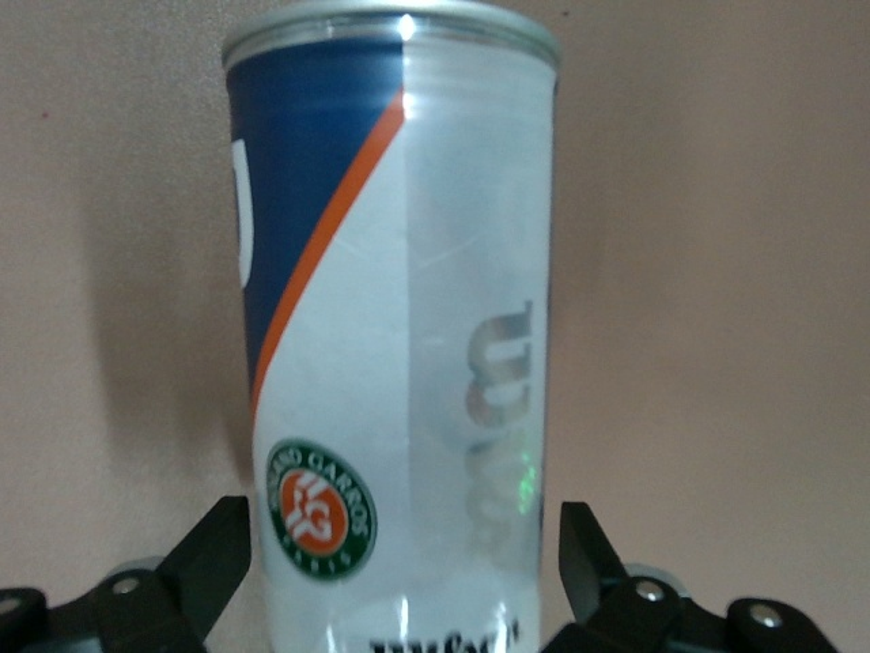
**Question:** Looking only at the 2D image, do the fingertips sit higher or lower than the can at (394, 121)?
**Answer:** lower

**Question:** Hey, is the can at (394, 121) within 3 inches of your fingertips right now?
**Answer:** no

